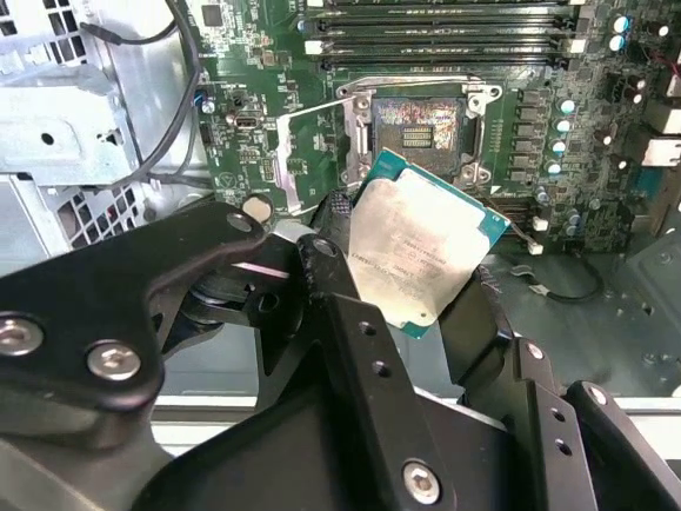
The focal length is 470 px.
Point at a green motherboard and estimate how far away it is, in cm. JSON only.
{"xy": [519, 100], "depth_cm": 29.0}
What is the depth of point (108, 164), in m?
0.236
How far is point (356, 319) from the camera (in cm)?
8.8
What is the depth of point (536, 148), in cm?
30.8
